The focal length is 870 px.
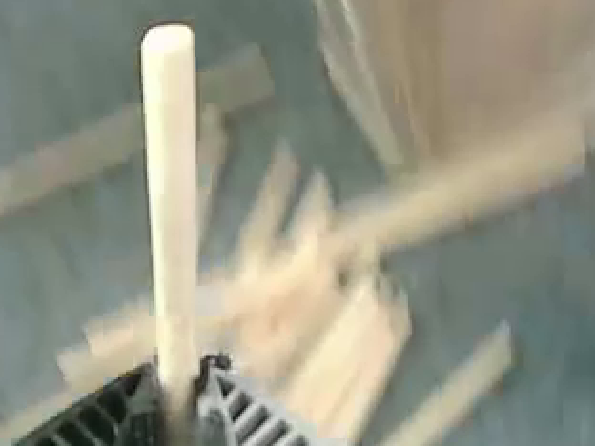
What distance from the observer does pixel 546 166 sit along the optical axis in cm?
29.7

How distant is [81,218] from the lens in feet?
1.00

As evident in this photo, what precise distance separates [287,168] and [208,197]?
0.03m

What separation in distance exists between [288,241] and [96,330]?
7.5cm

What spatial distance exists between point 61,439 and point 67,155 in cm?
21.3

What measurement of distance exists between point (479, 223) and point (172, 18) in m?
0.13

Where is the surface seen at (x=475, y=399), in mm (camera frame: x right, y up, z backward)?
(57, -57, -288)

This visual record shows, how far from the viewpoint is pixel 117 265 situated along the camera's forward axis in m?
0.30

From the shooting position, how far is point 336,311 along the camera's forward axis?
0.29 m

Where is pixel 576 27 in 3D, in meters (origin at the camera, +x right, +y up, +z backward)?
(0.085, 0.060, -0.285)

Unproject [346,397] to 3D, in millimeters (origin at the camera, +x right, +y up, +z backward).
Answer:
(16, -58, -289)

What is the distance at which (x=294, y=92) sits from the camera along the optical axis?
30.9 cm

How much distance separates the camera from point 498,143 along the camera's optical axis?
0.30 m

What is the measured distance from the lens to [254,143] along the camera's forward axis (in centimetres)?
30.5

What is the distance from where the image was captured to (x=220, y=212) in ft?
0.99

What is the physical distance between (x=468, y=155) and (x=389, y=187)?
27 millimetres

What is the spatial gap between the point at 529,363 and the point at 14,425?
17.5 centimetres

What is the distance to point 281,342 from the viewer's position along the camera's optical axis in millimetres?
293
